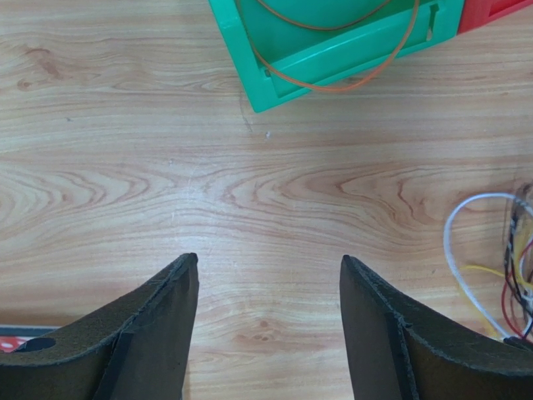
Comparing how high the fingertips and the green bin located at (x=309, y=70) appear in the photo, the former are lower.
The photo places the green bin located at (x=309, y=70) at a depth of 23.0 cm.
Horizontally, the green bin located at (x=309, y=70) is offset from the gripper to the right.
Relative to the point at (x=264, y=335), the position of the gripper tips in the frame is higher.
